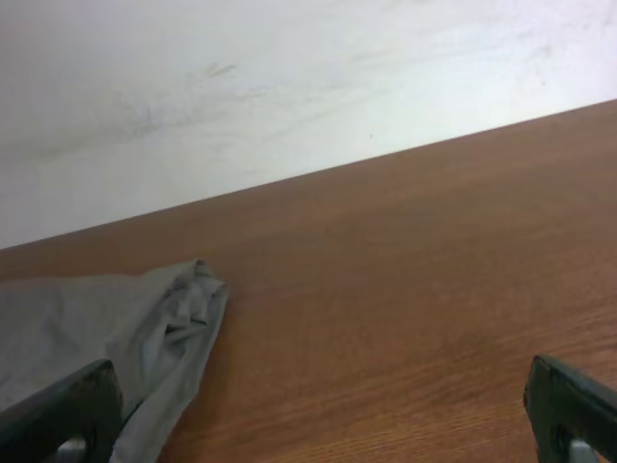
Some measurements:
Find out if point <130, 383> is farther than 12cm from the camera
=> Yes
From where this photo was taken, how far away is point <292, 297>, in centimetres? Number only.
=> 39.3
Give me the range from the camera to point <268, 435>. (in centimetres) Number only.
=> 27.8
Give me the range from the camera to point <505, 34>. (in centimetres) Number only.
=> 55.0
Can you tell how far point <372, 266> is from the camera, in centimetres? Number only.
=> 40.6
Which sits in front relative to the camera, the grey garment near <152, 337> or point <219, 219>?
=> grey garment near <152, 337>
Let me know the depth of point <283, 147>. (in centimetres) Number only.
=> 60.5
